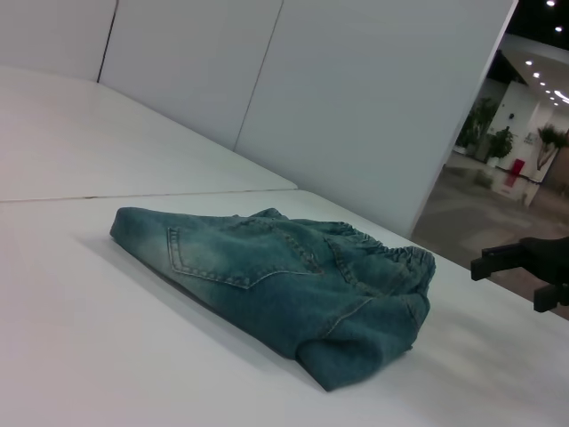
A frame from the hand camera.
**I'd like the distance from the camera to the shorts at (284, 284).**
about 0.427 m

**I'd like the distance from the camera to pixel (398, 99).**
about 0.923 m

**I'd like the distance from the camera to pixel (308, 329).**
about 0.410 m

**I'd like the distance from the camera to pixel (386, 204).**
about 0.947 m

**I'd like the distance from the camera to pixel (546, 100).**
about 4.558 m

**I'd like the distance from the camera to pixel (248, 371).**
about 0.379 m

